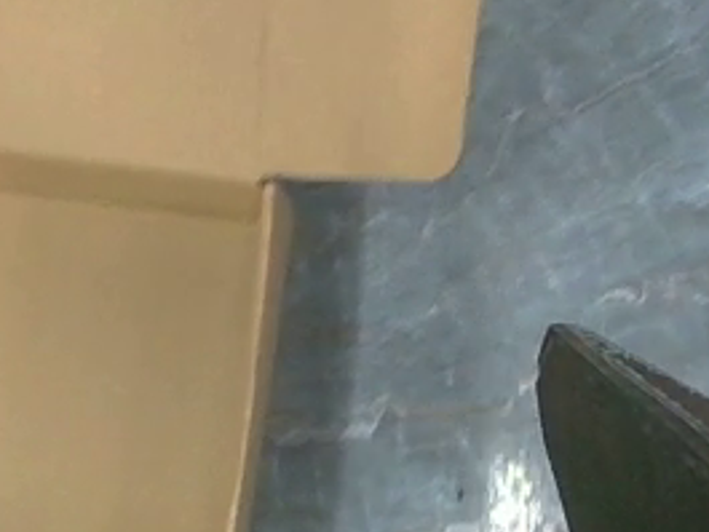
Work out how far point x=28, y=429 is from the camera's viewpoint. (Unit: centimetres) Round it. 35
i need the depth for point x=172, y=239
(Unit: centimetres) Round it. 35
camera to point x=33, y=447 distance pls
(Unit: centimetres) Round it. 35
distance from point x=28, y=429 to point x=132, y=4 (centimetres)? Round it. 15
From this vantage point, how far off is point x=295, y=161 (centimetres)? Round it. 28
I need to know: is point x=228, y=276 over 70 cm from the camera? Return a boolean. False
